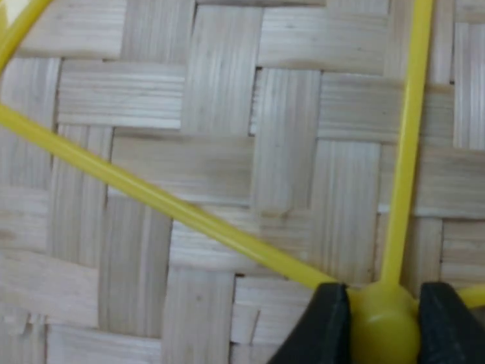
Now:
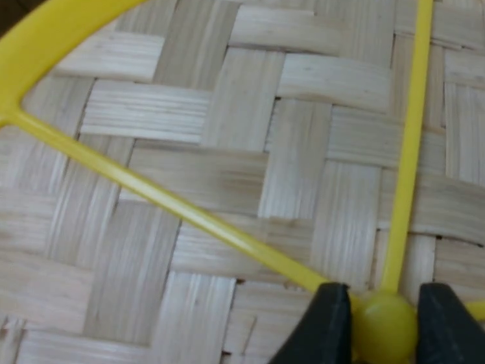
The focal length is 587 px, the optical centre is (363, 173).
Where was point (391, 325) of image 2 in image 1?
moved
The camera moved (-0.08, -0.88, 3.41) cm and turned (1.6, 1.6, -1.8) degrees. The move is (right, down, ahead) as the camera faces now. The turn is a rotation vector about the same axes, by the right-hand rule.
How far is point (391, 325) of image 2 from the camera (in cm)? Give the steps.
Same point in image 1: it moved, so can't triangulate
Depth by eye ≈ 10.6 cm
